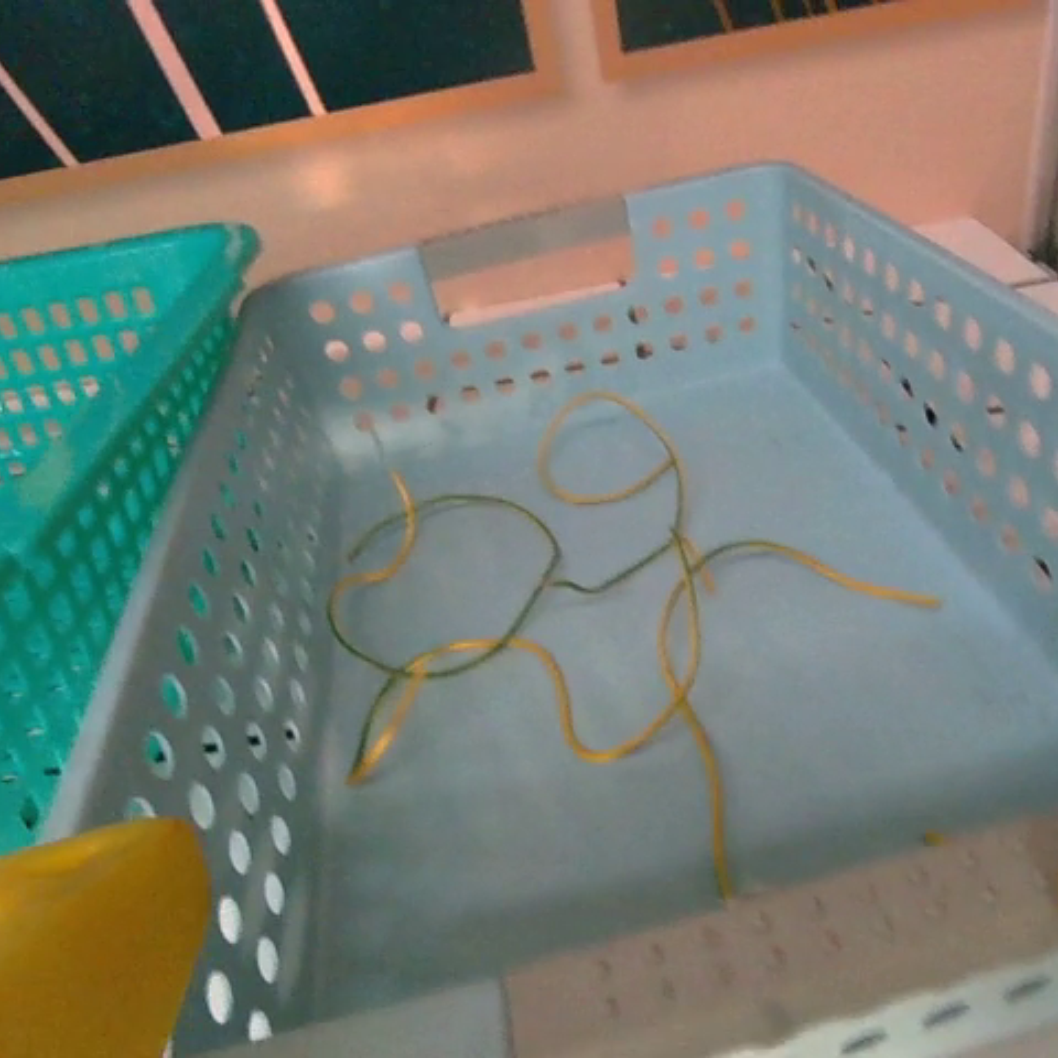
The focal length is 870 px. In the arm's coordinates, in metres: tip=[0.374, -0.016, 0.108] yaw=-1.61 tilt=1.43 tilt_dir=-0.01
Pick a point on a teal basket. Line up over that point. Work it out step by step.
Teal basket: at (62, 373)
Where the gripper would land: (646, 935)
Gap right in the picture ~ -0.214 m
Gap up in the picture ~ 0.244 m
Picture right, in the arm's axes = (cos(yaw), sin(yaw)) = (cos(-1.61), sin(-1.61)) = (-0.039, -0.999)
Picture up, in the arm's axes = (-sin(yaw), cos(yaw)) = (0.999, -0.039)
Move = gap right * picture right + gap up * picture up = -0.214 * (-0.039, -0.999) + 0.244 * (0.999, -0.039) = (0.252, 0.204) m
Target = tip + move = (0.374, -0.016) + (0.252, 0.204) = (0.626, 0.188) m
Distance to move = sqrt(0.252**2 + 0.204**2) = 0.324 m
Lined up to begin with (within 0.02 m)? 0.324 >= 0.02, so no
